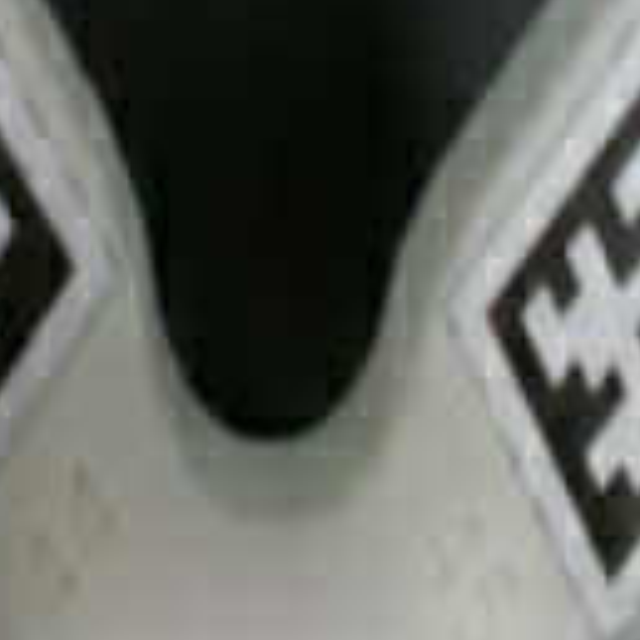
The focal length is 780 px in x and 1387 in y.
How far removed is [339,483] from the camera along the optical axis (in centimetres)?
7.5

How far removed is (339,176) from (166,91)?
2.4cm

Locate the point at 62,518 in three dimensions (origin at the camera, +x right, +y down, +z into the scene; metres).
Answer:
(-0.023, 0.010, 0.068)

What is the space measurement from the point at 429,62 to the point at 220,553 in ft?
0.17

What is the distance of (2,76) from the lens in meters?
0.06

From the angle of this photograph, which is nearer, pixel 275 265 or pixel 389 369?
pixel 389 369

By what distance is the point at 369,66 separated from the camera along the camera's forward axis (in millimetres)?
104

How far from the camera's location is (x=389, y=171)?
106 millimetres

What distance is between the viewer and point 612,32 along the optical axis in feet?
0.23

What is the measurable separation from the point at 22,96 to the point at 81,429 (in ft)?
0.05

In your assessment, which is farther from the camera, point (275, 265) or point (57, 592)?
point (275, 265)

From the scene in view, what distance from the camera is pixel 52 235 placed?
0.06 metres

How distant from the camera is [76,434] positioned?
0.212 feet

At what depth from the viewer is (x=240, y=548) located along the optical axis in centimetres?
7.3

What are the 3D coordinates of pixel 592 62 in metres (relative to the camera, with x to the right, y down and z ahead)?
(0.024, -0.013, 0.070)

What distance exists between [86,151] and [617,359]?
0.05 m

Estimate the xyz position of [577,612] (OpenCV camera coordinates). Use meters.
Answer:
(0.024, 0.015, 0.077)

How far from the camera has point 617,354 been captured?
7.4cm

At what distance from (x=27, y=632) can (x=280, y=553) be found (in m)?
0.02
